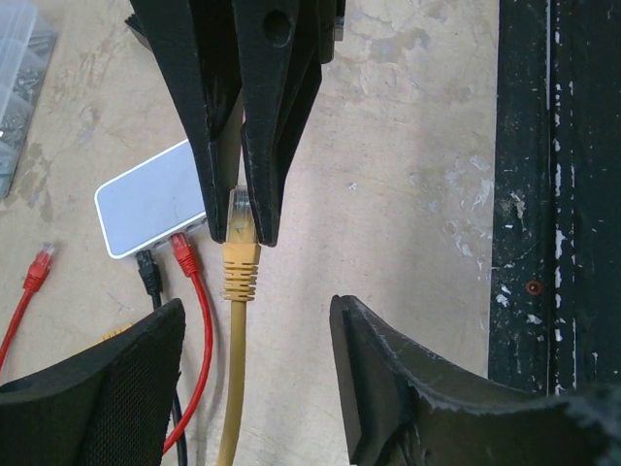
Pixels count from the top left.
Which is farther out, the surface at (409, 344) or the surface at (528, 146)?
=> The surface at (528, 146).
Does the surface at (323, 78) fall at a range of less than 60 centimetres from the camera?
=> Yes.
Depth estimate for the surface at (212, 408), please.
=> 28.4 centimetres.
